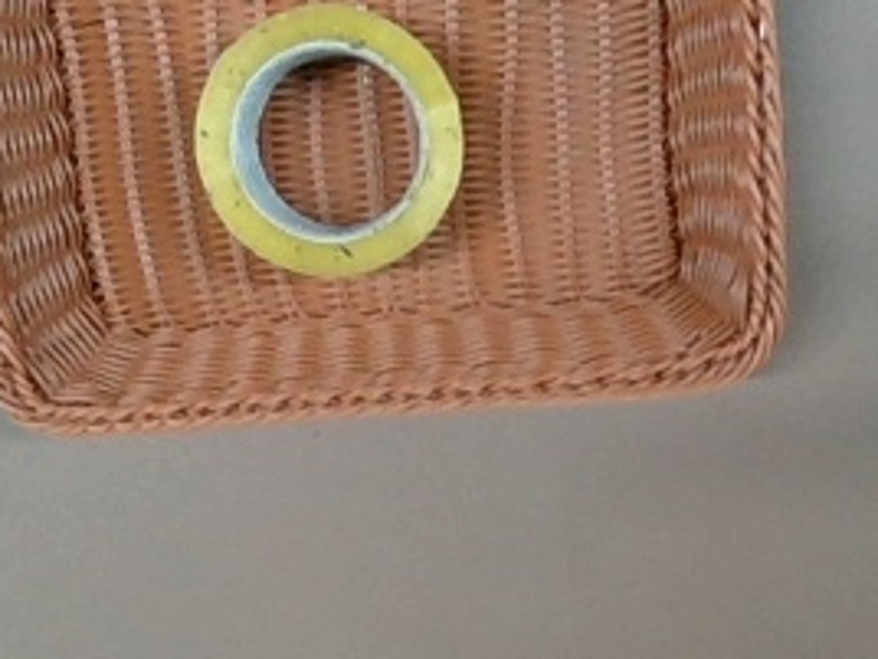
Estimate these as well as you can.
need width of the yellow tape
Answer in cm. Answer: 11.2 cm
